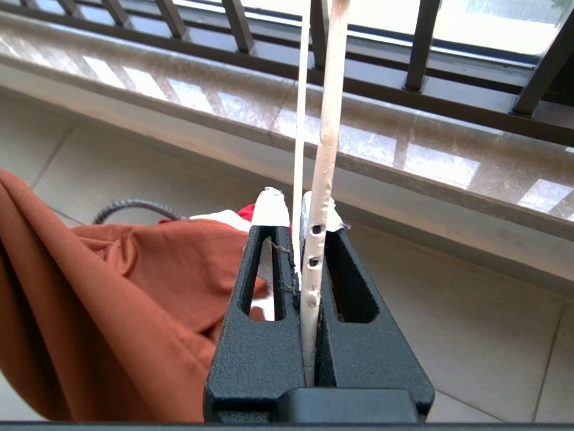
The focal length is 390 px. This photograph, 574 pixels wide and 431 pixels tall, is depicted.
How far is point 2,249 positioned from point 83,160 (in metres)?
0.872

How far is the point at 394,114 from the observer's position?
547 mm

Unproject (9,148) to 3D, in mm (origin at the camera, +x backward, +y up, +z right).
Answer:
(-1050, 193, -794)

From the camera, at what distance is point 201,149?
80.3 cm

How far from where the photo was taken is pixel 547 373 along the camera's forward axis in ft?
2.118

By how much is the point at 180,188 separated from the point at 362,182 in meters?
0.461

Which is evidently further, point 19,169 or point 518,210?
point 19,169

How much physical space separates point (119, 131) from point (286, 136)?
56.5cm

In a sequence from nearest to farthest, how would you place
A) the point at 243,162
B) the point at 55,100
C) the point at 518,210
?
the point at 518,210, the point at 243,162, the point at 55,100

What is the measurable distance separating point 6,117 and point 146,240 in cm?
103.7

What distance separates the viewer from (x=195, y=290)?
14.21 inches

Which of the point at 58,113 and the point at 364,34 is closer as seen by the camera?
the point at 364,34

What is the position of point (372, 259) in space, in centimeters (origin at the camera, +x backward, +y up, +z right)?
(-76.0, -8.4, 16.4)

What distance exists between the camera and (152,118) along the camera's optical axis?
2.434 ft

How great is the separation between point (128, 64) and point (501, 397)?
0.852m

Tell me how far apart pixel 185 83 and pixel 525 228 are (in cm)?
56.0

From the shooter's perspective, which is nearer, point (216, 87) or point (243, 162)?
point (216, 87)

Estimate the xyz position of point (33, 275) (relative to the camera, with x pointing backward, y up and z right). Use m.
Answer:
(-0.209, -0.034, -0.144)

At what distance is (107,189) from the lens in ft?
3.068

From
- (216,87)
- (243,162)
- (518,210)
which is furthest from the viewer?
(243,162)

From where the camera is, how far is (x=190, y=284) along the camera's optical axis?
363 millimetres

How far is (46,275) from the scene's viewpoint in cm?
21.5

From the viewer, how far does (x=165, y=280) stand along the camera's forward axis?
14.66 inches
